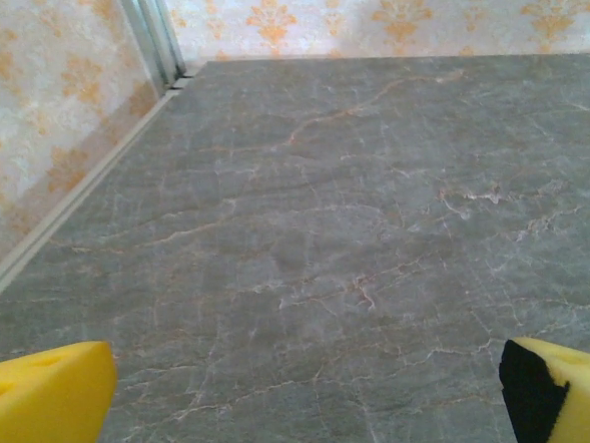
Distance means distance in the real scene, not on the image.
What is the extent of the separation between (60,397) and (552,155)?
30.8 centimetres

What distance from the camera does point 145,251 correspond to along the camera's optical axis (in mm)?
258

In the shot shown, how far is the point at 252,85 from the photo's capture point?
40.9 cm

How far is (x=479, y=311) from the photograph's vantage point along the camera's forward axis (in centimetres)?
19.6

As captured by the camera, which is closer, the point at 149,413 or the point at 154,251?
the point at 149,413

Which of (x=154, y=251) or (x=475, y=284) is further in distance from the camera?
(x=154, y=251)

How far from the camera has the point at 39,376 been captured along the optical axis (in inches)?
2.96

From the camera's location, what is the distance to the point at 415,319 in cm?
19.8

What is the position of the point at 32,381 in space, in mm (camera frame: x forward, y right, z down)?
(74, -49, 30)

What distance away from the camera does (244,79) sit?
42.3 centimetres

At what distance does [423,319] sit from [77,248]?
0.227m

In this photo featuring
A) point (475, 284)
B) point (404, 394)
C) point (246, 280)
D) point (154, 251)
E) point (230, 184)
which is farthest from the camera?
point (230, 184)

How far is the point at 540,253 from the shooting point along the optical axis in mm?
216

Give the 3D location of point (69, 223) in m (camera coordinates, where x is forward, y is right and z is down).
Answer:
(0.289, -0.165, 0.001)

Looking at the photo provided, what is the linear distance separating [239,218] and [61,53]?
26.6 cm

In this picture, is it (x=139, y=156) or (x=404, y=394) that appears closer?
(x=404, y=394)

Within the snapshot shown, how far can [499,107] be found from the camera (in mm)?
321

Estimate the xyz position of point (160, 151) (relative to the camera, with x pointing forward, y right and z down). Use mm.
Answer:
(342, -116, -60)

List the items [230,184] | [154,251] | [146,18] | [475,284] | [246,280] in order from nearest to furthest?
1. [475,284]
2. [246,280]
3. [154,251]
4. [230,184]
5. [146,18]

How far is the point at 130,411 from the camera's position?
0.606ft

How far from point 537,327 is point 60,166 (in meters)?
0.414

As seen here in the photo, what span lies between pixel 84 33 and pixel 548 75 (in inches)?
17.63

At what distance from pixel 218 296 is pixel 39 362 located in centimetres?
14.4
